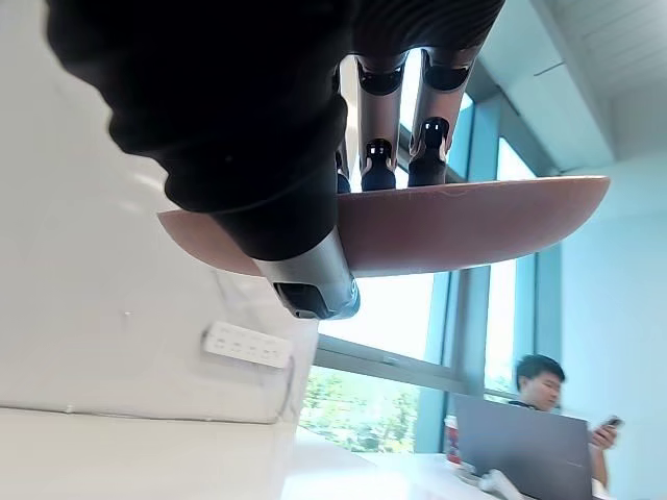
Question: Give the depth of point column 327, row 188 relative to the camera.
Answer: 6.6 cm

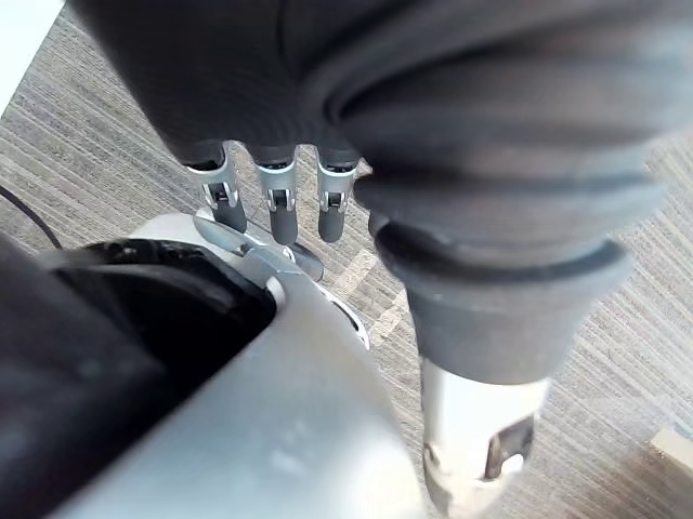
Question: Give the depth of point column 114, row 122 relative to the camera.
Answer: 61.7 cm

